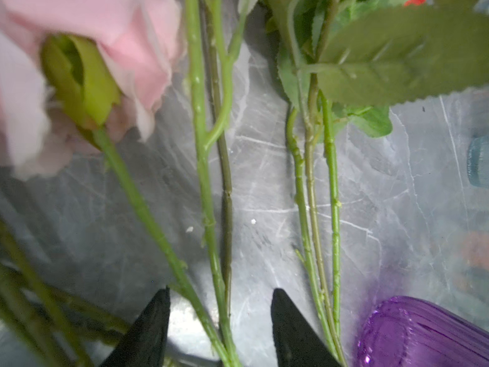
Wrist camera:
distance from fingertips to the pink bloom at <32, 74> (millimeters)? About 96 mm from the pink bloom at <32, 74>.
